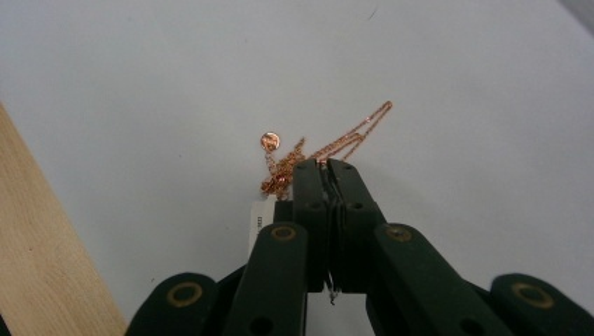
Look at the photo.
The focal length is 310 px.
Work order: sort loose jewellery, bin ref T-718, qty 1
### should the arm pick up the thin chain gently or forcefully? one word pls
Gently

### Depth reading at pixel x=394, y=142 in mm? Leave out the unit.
117

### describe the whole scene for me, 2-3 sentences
A dark gripper reaches in from the bottom of the frame over a plain white surface. A copper-coloured chain with a small round disc lies bunched up by the fingertips, with a white tag partly hidden beside the gripper. A strip of light wood shows at the left edge.

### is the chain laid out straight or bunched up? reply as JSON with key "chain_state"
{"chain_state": "bunched up"}

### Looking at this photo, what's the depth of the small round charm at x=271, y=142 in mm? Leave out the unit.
118

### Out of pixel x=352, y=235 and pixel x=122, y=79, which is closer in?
pixel x=352, y=235

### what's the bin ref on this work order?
Bin ref is T-718

